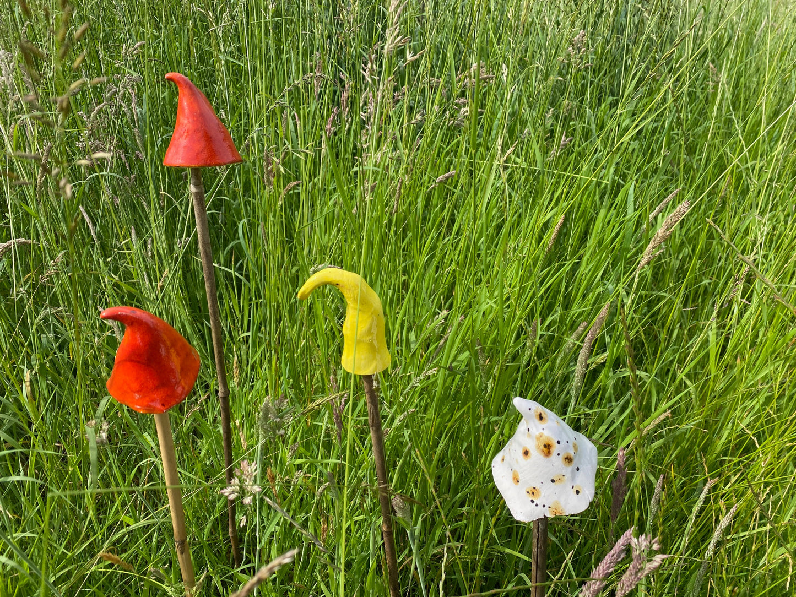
the feathery grass plume seen at (588, 352) width (real) = 1.1 centimetres
the feathery grass plume seen at (588, 352) end-to-end length = 10.9 centimetres
breadth of the red glazed cap seen at (150, 362) = 7.9 centimetres
Euclidean distance the feathery grass plume seen at (588, 352) to the thin wooden stick seen at (216, 343) = 36.8 centimetres
nearest pick (the yellow ceramic mushroom top seen at (356, 320), the feathery grass plume seen at (588, 352)) = the yellow ceramic mushroom top
the thin wooden stick seen at (216, 343) grasp width = 1.0 centimetres
the pointed mushroom cap seen at (545, 466) est. width = 8.7 centimetres
